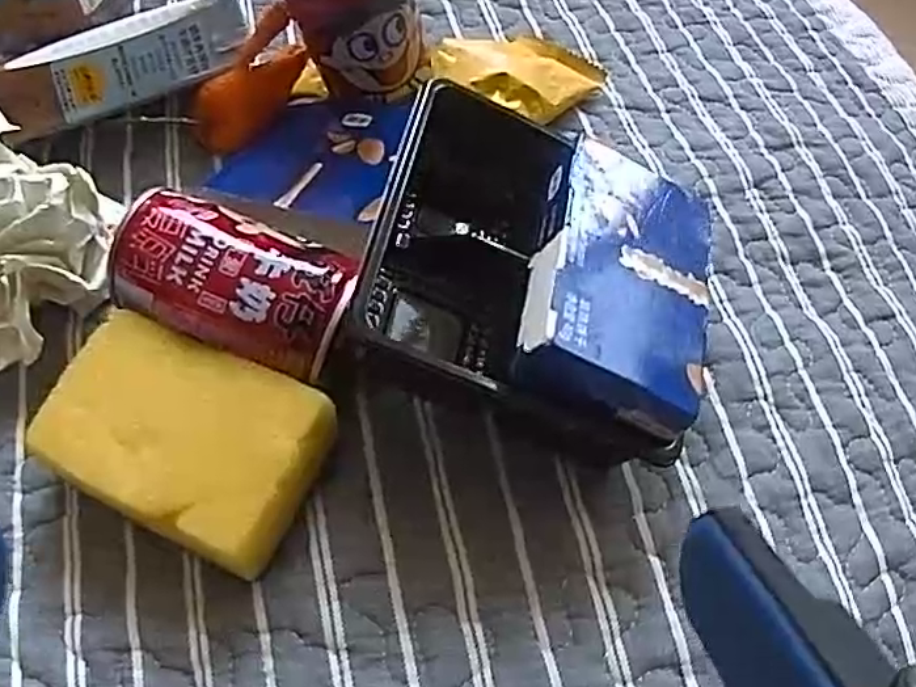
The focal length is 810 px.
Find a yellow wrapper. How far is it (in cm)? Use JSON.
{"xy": [524, 71], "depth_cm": 35.5}
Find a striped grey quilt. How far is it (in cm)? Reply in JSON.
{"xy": [507, 645], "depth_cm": 22.9}
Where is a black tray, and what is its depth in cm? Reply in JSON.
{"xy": [443, 320], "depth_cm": 27.0}
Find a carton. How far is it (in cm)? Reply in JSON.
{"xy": [112, 71], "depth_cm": 33.8}
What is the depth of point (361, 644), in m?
0.231
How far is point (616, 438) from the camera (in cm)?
23.5
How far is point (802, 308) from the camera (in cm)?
29.7
